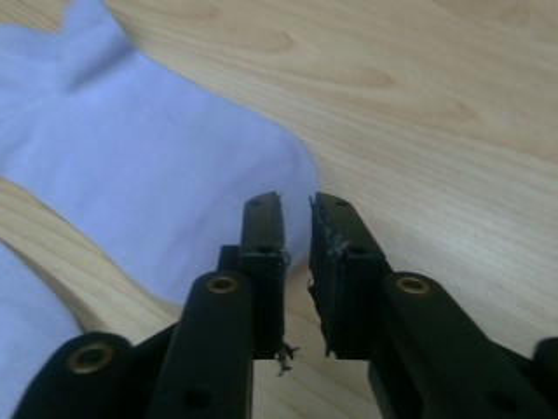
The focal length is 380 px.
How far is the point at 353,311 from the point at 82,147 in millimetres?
144

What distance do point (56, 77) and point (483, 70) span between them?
0.199 m

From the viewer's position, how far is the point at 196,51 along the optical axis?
18.0 cm

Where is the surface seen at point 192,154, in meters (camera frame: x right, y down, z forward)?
(-0.038, -0.024, 0.164)

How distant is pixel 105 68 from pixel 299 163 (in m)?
0.104

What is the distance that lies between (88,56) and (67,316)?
117mm

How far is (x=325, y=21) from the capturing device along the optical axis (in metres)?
0.184

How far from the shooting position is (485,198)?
0.158m

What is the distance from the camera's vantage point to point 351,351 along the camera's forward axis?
0.261 feet

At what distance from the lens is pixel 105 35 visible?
6.56 inches

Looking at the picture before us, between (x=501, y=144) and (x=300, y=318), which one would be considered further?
(x=501, y=144)

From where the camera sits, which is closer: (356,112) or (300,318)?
(300,318)

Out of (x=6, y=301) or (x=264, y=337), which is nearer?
(x=264, y=337)

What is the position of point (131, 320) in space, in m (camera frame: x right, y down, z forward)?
(-0.057, 0.043, 0.143)

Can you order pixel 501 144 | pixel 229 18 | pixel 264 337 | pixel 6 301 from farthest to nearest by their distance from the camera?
pixel 229 18, pixel 501 144, pixel 6 301, pixel 264 337

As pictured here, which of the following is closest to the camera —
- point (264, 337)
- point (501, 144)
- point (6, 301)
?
point (264, 337)

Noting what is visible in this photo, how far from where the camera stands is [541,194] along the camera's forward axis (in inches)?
6.22

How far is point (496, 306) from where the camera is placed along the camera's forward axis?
0.145m

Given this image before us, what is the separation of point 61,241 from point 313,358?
111mm

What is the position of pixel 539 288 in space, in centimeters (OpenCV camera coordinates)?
(9.8, 3.0, 14.7)

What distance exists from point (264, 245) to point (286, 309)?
7.3 cm

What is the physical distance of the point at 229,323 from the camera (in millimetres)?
61

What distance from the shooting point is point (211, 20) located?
0.185 meters
